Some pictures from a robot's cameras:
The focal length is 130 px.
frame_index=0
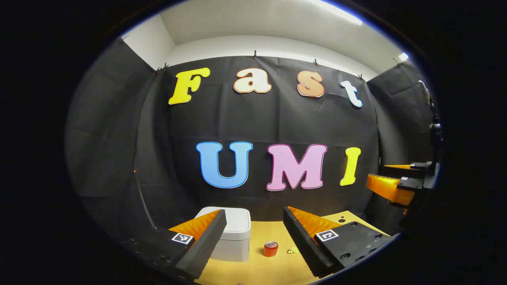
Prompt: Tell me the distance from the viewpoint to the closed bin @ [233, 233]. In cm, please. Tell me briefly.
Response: The closed bin @ [233, 233] sits about 30.0 centimetres away.

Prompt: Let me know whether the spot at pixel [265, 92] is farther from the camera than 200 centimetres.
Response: nope

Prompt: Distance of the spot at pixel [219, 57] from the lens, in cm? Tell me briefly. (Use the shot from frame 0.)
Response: The spot at pixel [219, 57] sits about 74.9 centimetres away.

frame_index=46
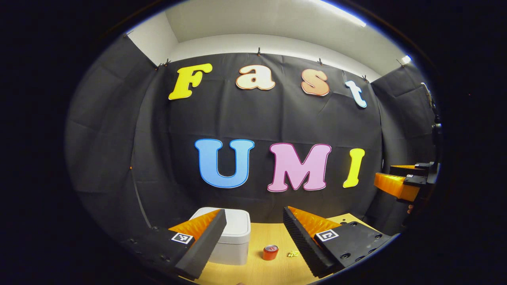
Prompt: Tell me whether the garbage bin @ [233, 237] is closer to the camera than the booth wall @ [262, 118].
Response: yep

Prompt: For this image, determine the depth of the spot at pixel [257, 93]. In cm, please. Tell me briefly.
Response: Close to 66.5 centimetres.

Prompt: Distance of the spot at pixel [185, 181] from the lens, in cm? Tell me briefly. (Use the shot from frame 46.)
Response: I'd estimate 68.5 centimetres.

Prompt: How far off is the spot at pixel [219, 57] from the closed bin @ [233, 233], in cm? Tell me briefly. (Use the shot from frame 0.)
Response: I'd say 121.9 centimetres.

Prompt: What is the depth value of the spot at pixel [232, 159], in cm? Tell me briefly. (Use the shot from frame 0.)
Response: It's about 69.0 centimetres away.

